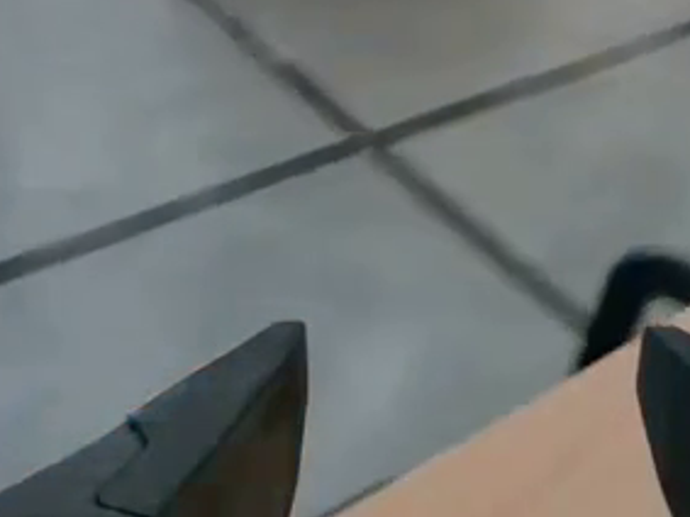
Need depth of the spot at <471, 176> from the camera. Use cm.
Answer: 194.8
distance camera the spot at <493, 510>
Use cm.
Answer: 23.0
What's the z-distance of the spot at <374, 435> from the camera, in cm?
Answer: 137.0
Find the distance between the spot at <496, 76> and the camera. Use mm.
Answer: 2320
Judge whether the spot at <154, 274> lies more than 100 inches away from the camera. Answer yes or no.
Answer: no
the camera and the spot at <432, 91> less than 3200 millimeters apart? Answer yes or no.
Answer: yes
